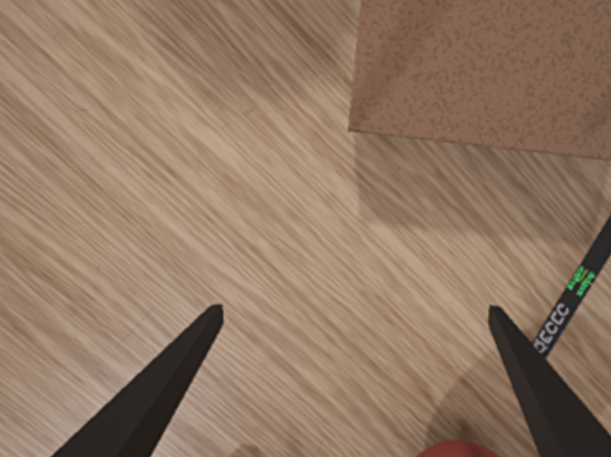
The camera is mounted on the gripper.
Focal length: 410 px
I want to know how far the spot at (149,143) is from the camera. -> 0.171 m
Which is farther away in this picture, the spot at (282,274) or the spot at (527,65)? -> the spot at (282,274)
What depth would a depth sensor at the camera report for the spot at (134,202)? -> 0.181 m
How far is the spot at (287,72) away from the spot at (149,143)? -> 0.062 m
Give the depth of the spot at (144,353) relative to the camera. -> 0.207 m
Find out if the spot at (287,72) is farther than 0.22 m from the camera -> no
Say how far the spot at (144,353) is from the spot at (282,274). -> 0.072 m
